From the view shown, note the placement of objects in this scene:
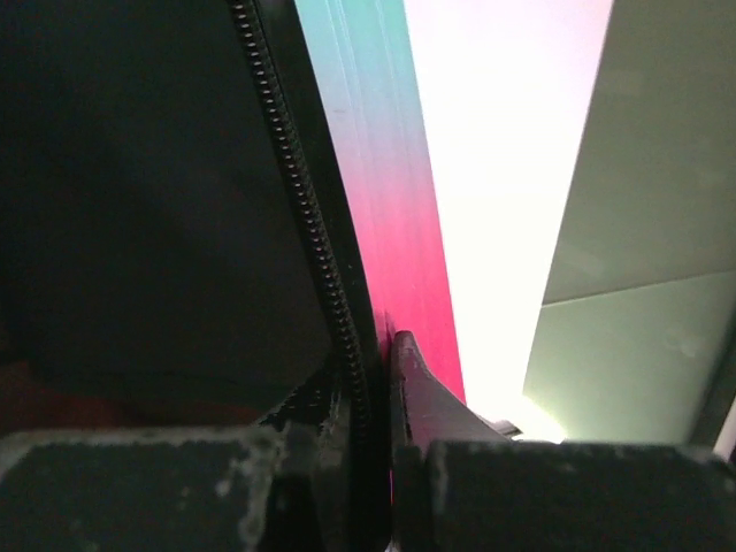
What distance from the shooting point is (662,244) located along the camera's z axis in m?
1.087

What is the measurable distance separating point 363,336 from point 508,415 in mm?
1027

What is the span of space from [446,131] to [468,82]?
72 mm

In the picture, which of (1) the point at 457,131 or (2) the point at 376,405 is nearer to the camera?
(2) the point at 376,405

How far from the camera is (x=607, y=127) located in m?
0.879

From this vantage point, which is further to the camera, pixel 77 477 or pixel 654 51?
pixel 654 51

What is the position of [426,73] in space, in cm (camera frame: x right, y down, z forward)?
(7.7, -26.7, 65.1)

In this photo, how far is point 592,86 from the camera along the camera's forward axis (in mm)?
781

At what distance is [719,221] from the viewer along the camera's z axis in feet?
3.694

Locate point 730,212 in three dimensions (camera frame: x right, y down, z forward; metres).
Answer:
(0.841, -0.148, 1.129)

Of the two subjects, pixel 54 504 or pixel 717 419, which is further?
pixel 717 419

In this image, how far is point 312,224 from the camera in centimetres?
9.9

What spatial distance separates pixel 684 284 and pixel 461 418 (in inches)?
52.20

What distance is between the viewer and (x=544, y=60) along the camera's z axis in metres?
0.722

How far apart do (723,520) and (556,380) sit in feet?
3.938

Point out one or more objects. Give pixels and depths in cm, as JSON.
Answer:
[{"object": "zip", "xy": [311, 219], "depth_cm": 9.9}]

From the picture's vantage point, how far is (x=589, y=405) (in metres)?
1.228

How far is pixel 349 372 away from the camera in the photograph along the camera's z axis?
103 mm
